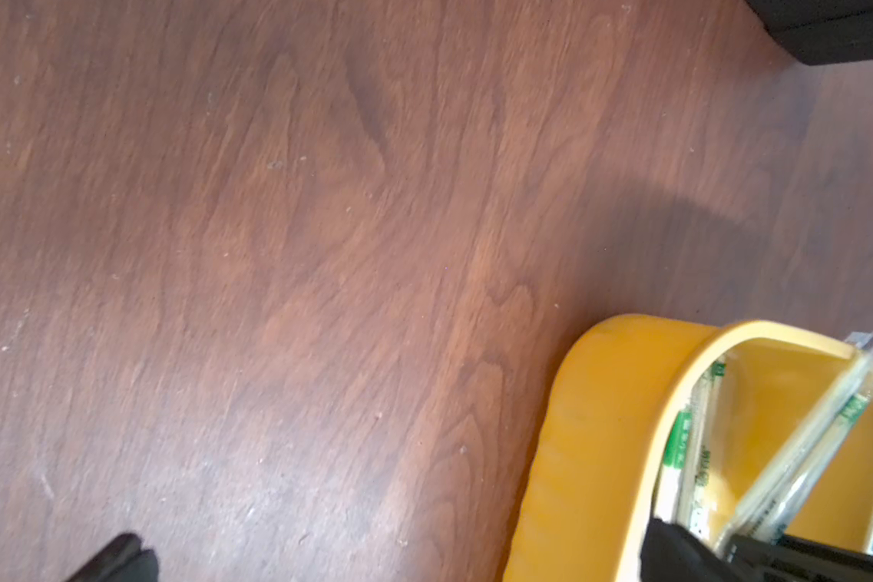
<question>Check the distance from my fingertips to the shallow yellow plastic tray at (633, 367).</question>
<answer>14.2 cm</answer>
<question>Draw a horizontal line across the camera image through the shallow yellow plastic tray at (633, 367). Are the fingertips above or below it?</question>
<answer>below</answer>
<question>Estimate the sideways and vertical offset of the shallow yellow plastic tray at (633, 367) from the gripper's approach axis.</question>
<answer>9.0 cm right and 4.5 cm down</answer>
